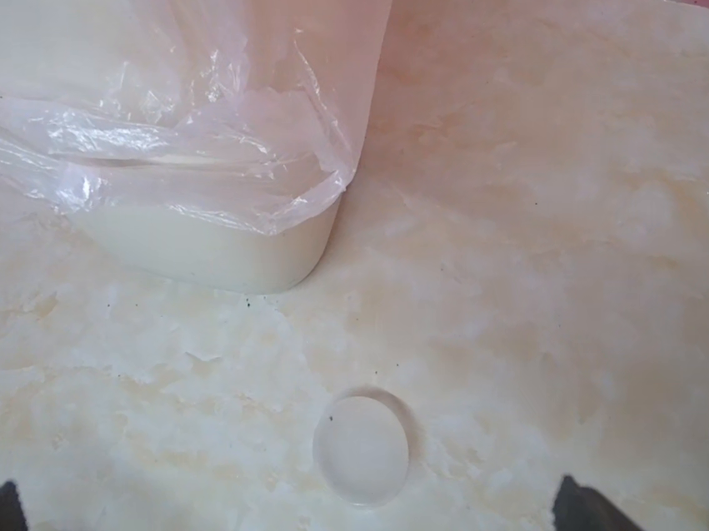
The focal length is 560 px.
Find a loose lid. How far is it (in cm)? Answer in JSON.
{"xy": [361, 456], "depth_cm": 33.0}
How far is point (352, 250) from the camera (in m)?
0.398
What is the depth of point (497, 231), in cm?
38.2
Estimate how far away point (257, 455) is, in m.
0.342
